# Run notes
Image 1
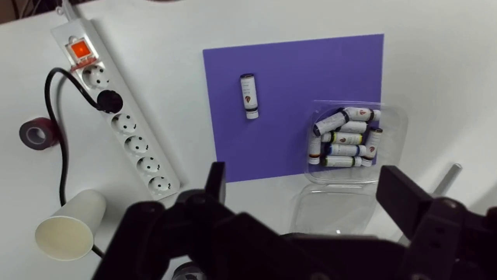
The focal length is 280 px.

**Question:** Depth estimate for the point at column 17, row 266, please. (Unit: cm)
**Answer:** 57.9 centimetres

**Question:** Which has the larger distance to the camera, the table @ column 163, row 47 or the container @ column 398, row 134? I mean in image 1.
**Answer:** The container

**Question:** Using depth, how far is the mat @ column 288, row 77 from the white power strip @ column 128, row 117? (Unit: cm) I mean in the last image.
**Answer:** 28.6 centimetres

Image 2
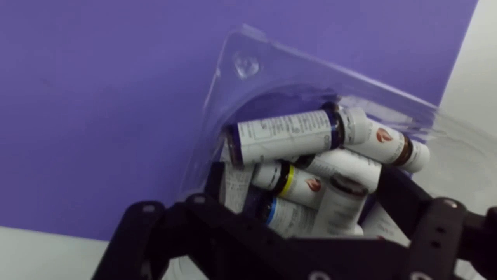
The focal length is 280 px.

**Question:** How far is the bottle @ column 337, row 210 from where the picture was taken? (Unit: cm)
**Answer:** 18.0 centimetres

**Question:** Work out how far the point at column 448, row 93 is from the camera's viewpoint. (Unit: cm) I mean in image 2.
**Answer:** 20.4 centimetres

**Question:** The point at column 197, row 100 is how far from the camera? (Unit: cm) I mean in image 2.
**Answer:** 19.0 centimetres

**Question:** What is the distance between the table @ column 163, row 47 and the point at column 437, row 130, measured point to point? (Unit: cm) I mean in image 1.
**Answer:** 56.0 centimetres

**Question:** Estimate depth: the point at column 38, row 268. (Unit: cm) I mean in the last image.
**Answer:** 21.9 centimetres

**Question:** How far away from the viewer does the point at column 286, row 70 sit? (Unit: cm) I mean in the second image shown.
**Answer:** 18.9 centimetres

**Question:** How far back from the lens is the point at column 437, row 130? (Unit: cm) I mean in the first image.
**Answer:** 59.1 centimetres

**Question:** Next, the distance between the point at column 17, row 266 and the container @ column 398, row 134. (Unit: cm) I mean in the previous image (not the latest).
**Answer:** 81.9 centimetres

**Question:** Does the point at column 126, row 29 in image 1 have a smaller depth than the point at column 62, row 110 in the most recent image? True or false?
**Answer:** False

